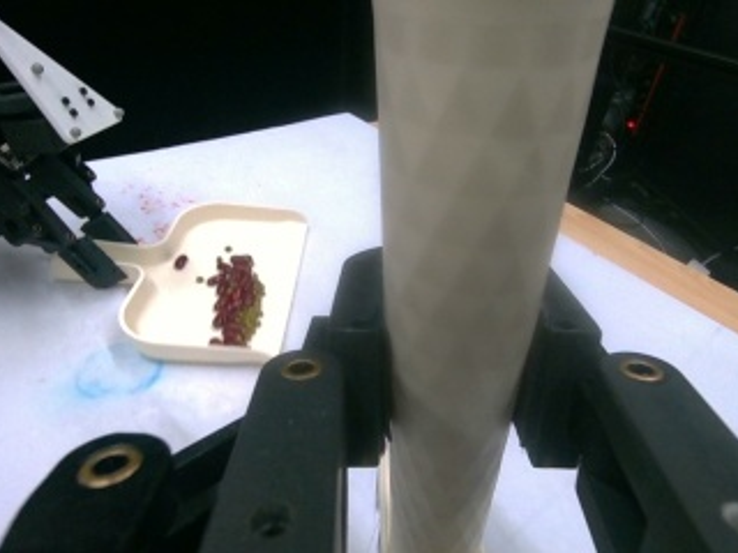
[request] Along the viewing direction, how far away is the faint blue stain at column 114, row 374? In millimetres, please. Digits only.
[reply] 303
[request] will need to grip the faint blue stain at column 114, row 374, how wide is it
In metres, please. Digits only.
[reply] 0.048
